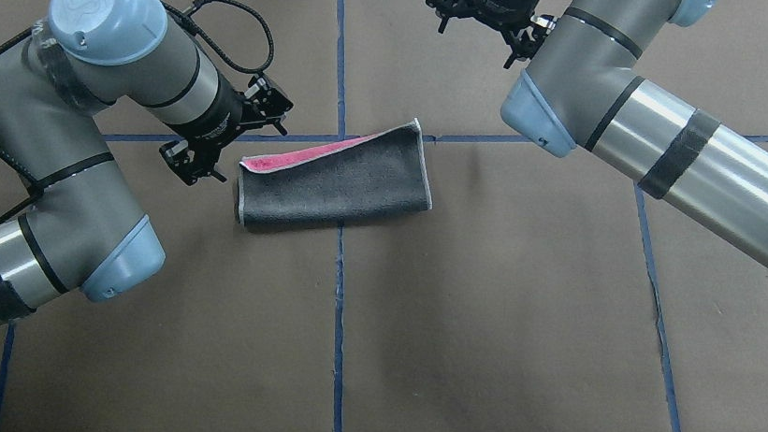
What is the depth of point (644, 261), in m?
0.836
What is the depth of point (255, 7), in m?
0.977
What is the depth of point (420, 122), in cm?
89.8
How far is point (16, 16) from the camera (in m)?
0.969
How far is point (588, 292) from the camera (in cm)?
82.5
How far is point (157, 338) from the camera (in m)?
0.797
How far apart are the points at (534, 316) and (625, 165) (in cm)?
31.6
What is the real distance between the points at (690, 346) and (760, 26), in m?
0.512
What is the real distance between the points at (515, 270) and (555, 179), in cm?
14.5
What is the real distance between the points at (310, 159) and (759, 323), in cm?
60.3
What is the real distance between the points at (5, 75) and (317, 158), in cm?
42.2
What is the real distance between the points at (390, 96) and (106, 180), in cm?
47.9
